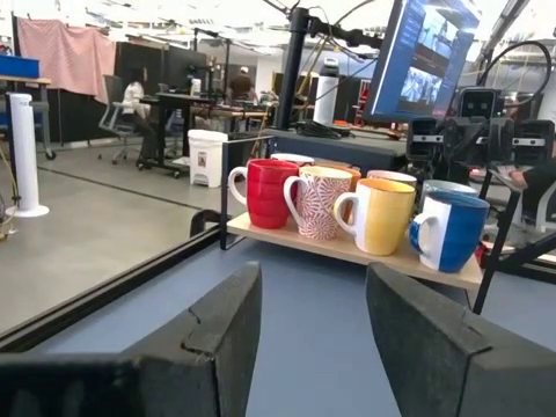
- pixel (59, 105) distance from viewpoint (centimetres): 508.0
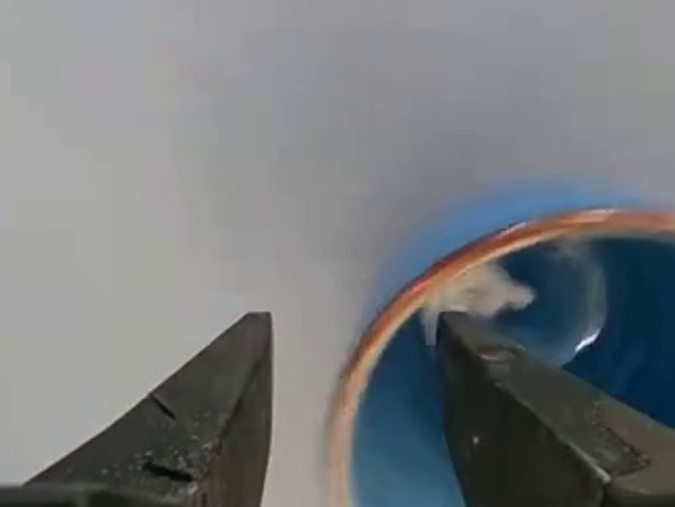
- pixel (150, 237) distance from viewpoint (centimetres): 22.3
